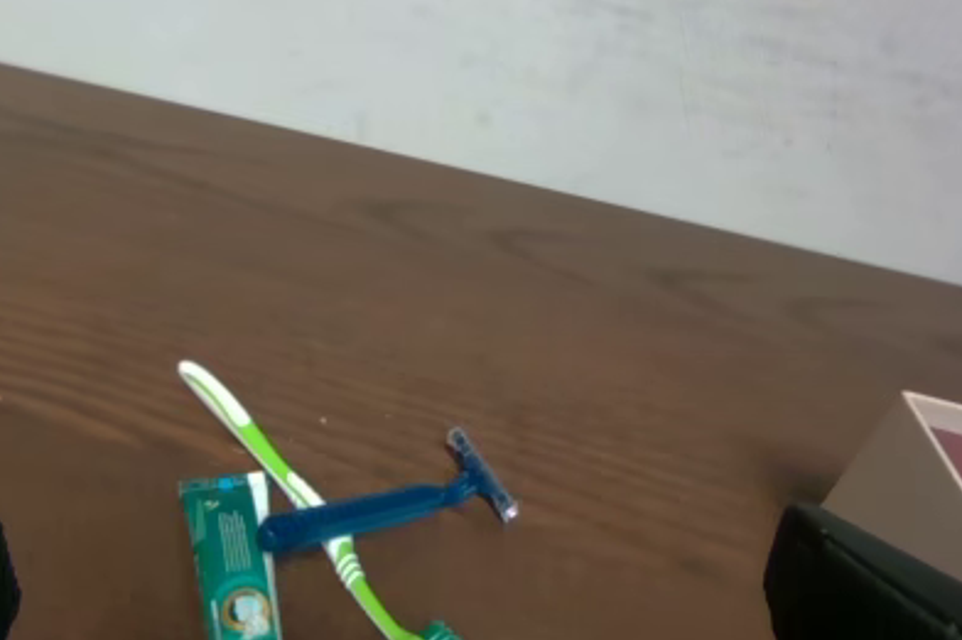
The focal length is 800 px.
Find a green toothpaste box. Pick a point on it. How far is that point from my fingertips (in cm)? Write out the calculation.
Where the fingertips would meet: pixel (364, 551), depth ~ 9.5 cm
Green toothpaste box: pixel (222, 501), depth ~ 29.2 cm
Forward = object depth - fingertip depth = 29.2 - 9.5 = 19.7 cm
Right of the fingertips ~ -5.4 cm
Down from the fingertips ~ 5.2 cm
Straight-line distance = sqrt(forward**2 + right**2 + down**2) = sqrt(19.7**2 + (-5.4)**2 + 5.2**2) = 21.1 cm
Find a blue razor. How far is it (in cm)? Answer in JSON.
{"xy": [303, 528], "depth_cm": 28.5}
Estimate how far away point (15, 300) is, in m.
0.386
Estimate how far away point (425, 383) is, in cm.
39.1
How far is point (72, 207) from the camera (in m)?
0.466
